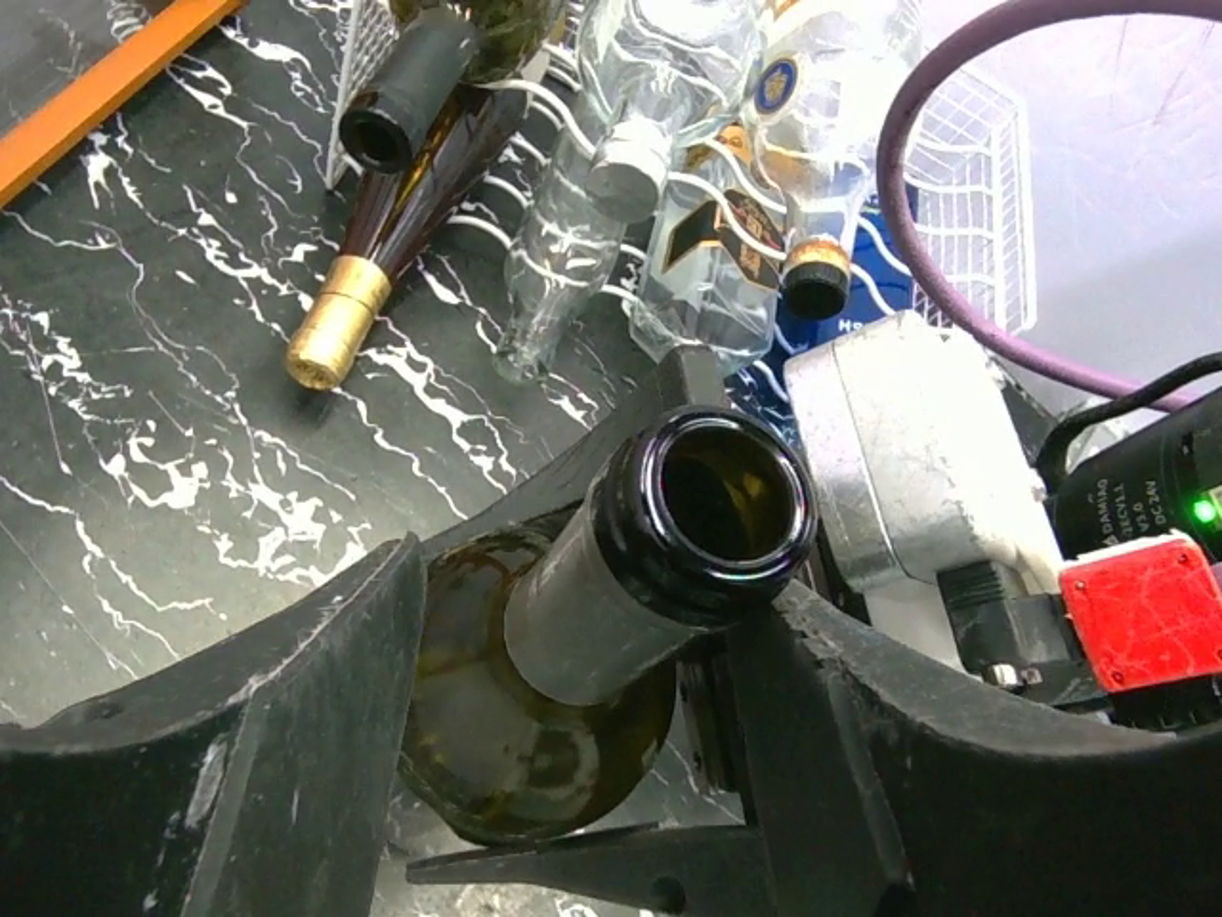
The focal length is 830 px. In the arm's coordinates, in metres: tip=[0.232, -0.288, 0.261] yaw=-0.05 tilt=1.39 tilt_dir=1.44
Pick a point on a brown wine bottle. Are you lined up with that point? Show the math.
Brown wine bottle: at (468, 39)
Where the gripper would land, going straight down: (567, 564)
Error right in the image ≈ -0.012 m
Error up in the image ≈ 0.259 m
Image right, in the arm's axes = (cos(yaw), sin(yaw)) = (cos(-0.05), sin(-0.05)) = (0.999, -0.050)
Image up, in the arm's axes = (-sin(yaw), cos(yaw)) = (0.050, 0.999)
Move = error right * image right + error up * image up = -0.012 * (0.999, -0.050) + 0.259 * (0.050, 0.999) = (0.001, 0.259) m
Target = tip + move = (0.232, -0.288) + (0.001, 0.259) = (0.233, -0.029) m
Distance to move = sqrt(0.001^2 + 0.259^2) = 0.259 m
Lined up (within 0.02 m)? 0.259 >= 0.02, so no
